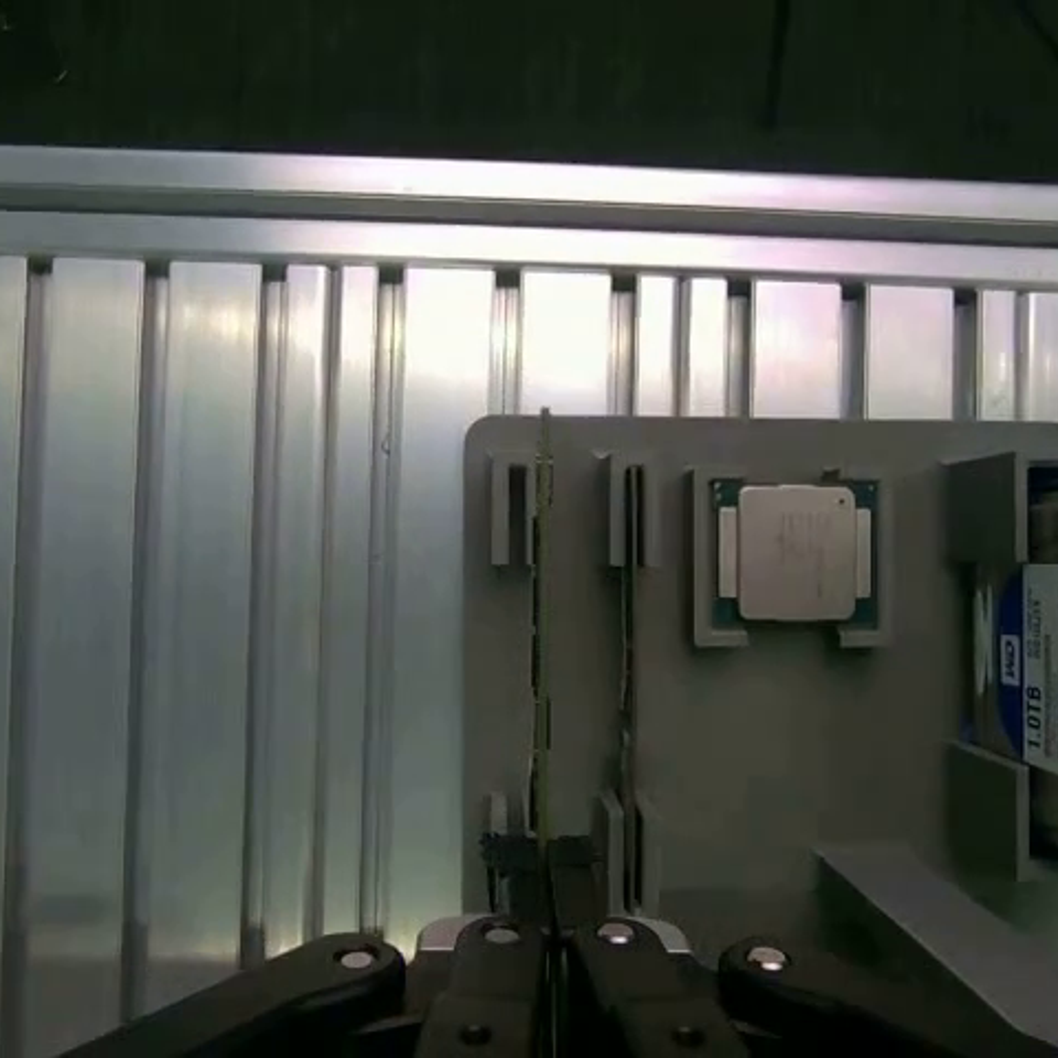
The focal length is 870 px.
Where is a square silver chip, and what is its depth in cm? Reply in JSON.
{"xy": [796, 527], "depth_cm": 27.5}
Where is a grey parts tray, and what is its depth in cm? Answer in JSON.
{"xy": [796, 739], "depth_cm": 28.6}
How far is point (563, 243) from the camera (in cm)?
29.7
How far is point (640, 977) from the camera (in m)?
0.096
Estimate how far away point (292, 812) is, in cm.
29.0
